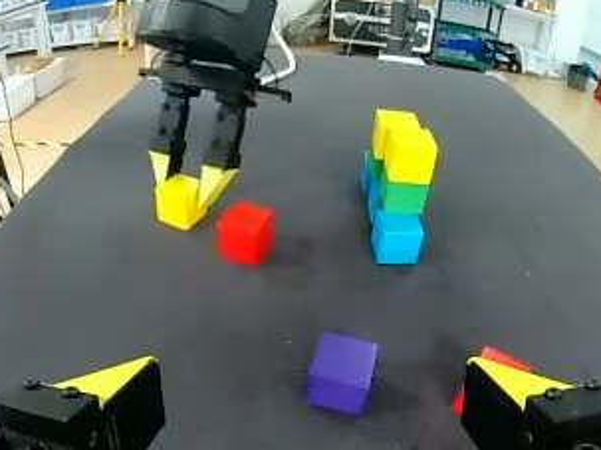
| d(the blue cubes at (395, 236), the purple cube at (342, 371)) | 12.4 centimetres |
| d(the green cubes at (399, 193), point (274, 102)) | 32.9 centimetres |
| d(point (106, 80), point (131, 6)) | 134.2 centimetres |
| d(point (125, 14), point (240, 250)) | 482.7 centimetres |
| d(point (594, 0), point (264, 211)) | 542.5 centimetres |
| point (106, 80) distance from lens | 331.0 centimetres |
